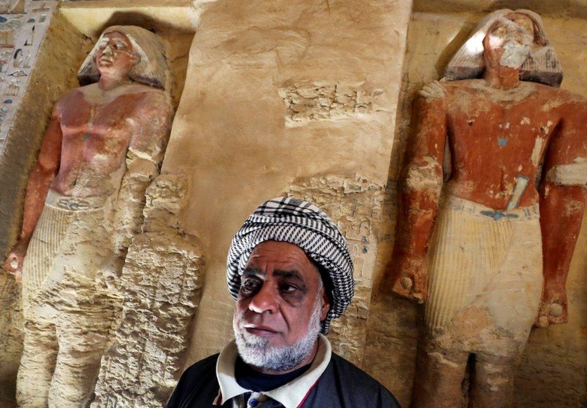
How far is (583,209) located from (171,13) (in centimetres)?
250

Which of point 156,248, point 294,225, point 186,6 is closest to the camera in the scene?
point 294,225

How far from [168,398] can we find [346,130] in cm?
142

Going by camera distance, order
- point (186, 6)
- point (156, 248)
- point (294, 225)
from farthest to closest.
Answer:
1. point (186, 6)
2. point (156, 248)
3. point (294, 225)

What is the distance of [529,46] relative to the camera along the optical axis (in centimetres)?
227

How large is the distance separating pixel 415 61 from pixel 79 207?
204 cm

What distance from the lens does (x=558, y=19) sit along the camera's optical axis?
252cm

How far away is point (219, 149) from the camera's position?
223 centimetres

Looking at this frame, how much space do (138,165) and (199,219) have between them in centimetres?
62

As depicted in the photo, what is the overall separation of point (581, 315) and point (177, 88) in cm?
255

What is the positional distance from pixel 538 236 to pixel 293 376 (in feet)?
4.85

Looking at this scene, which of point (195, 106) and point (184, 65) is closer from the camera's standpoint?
point (195, 106)

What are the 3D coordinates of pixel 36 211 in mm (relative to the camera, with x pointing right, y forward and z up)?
(-1521, 2670, -43)

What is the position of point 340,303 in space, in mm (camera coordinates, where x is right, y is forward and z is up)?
(154, 1489, -327)

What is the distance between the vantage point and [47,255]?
8.07 ft

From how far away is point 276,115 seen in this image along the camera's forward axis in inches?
86.7

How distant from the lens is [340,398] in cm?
125

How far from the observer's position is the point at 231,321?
77.7 inches

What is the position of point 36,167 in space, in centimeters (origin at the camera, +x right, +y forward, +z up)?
(-156, 274, 22)

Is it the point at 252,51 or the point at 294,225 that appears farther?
the point at 252,51

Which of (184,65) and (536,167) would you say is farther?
(184,65)

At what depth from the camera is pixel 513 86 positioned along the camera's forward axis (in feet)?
7.57

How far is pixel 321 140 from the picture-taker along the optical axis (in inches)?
82.7
